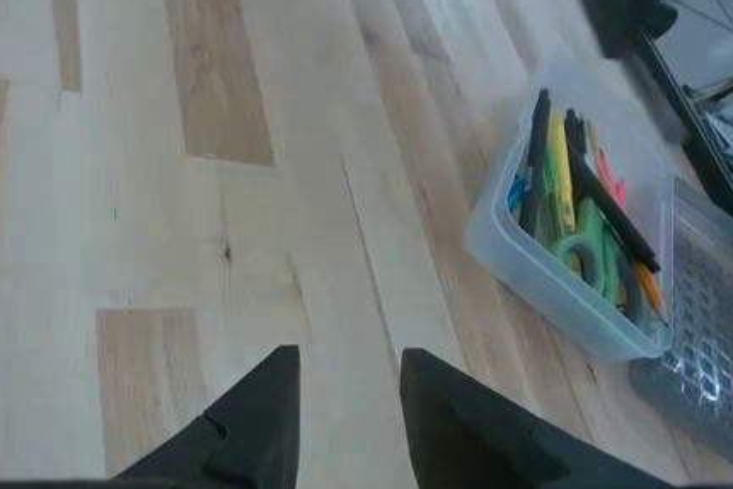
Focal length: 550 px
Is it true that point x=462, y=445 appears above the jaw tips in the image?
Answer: No.
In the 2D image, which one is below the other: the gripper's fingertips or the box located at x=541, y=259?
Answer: The gripper's fingertips appear below the box located at x=541, y=259 in the 2D image.
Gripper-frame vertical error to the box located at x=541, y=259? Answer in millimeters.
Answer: The gripper should go 40 millimeters down.
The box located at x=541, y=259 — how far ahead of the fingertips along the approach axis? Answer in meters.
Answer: The box located at x=541, y=259 is 0.180 meters ahead.
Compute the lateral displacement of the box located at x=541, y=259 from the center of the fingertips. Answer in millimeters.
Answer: Around 117 millimeters right.
